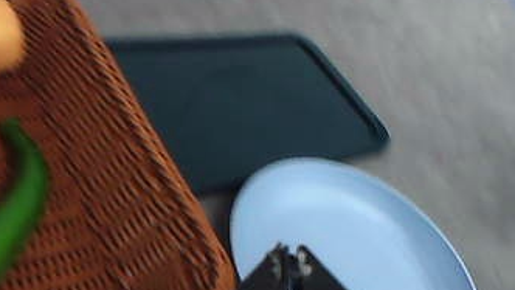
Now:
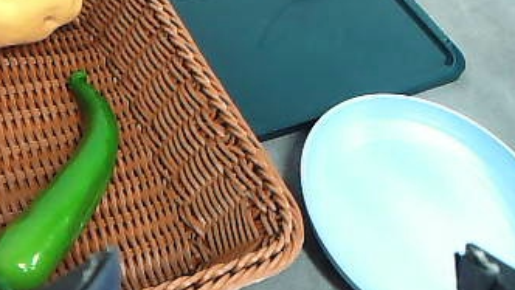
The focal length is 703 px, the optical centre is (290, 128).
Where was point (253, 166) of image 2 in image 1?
[187, 220]
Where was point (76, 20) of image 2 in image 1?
[14, 69]
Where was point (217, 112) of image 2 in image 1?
[155, 166]
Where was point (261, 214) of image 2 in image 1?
[192, 268]
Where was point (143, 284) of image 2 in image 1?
out of view
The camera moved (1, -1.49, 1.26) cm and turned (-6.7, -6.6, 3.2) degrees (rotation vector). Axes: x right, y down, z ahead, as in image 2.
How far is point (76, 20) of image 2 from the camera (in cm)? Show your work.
Match in image 1: (14, 69)
Lens distortion: small
With the camera's turn undone = (14, 69) rotated by (6.7, 6.6, -3.2) degrees = (95, 2)
Shift in x = 95 - 76 = 19 px
Pixels from centre = 95 - 290 = -195 px
Depth = (focal length * move right - pixels from centre * move ahead) / shift = (703 * 1 - (-195) * 1.26) / 19 = (703 - (-245.7)) / 19 = 948.7 / 19 = 49.9 cm
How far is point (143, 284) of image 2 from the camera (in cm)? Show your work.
Match in image 1: out of view, so can't triangulate
Depth: about 37.9 cm
